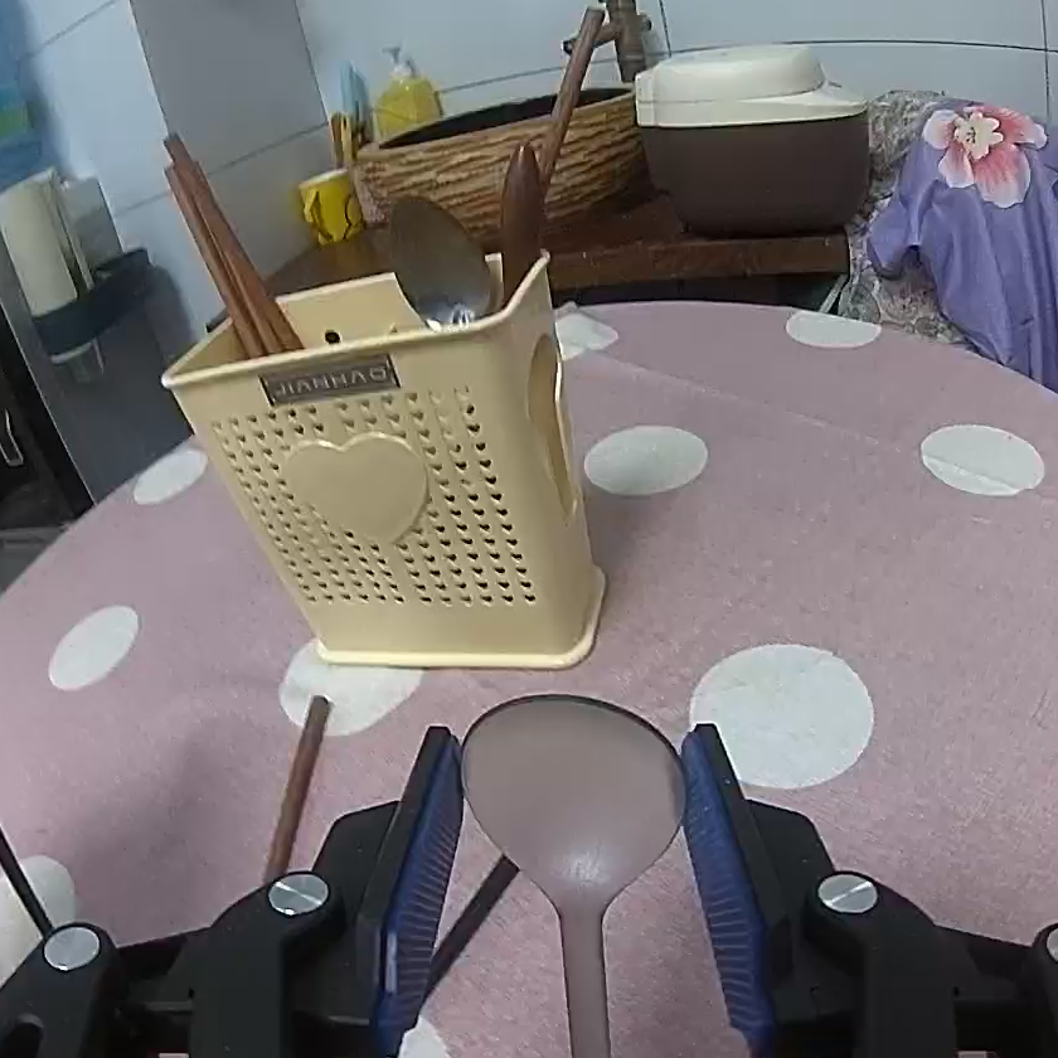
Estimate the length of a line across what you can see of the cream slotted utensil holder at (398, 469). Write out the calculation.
Actual size ≈ 16.9 cm
Edges: (349, 283), (416, 665)
Apparent size = sqrt((416 - 349)^2 + (665 - 283)^2) = 388 px
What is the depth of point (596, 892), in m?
0.107
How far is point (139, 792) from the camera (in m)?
0.308
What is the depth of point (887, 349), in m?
0.488
